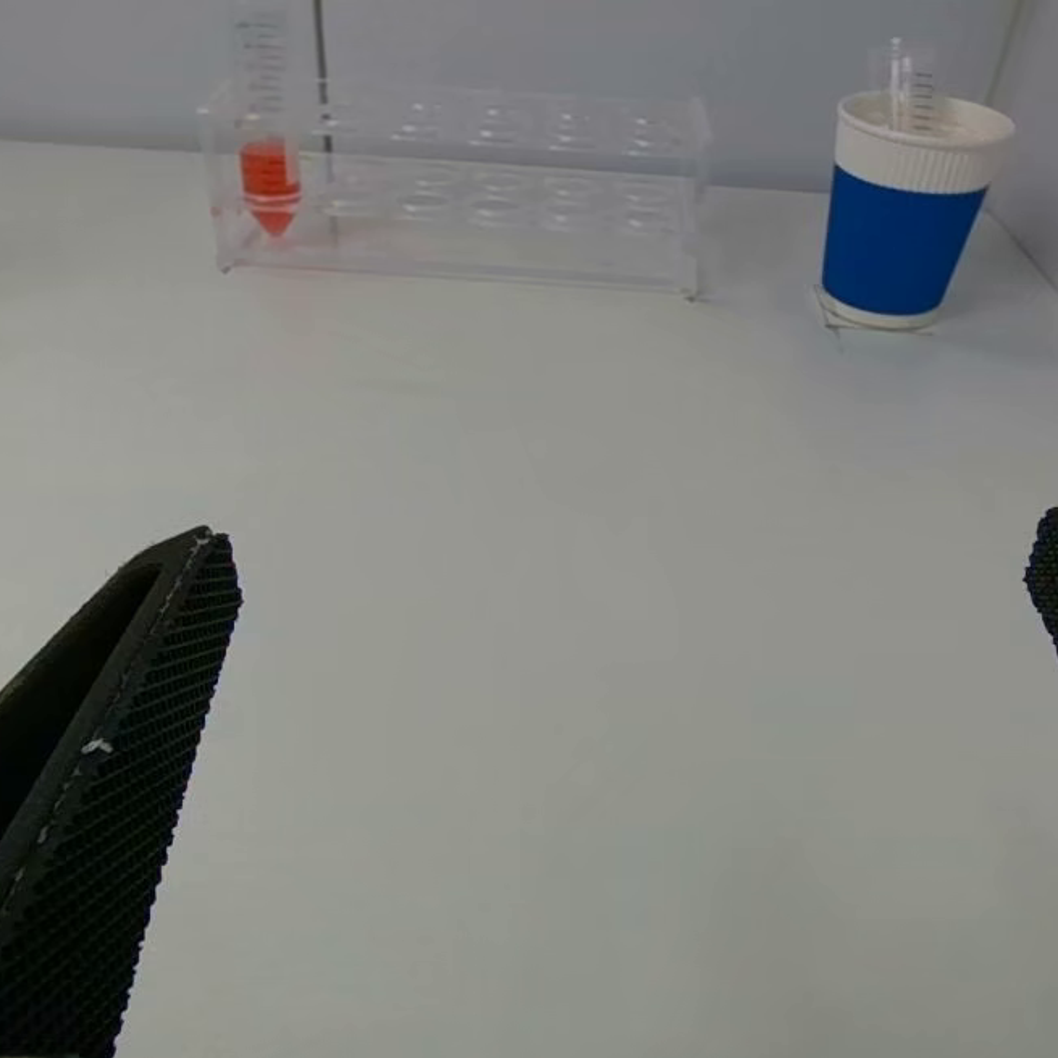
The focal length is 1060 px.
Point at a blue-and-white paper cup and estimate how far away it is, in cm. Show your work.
Position in the image: (913, 175)
Edge pixels: (905, 327), (925, 134)
Apparent size = sqrt((925 - 905)^2 + (327 - 134)^2) = 194 px
Actual size ≈ 8.8 cm
Depth = focal length * actual size / apparent size = 1060 * 8.8 / 194 = 48.1 cm
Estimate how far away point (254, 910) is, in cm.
24.2
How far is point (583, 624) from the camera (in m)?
0.326
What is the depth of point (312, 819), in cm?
26.3
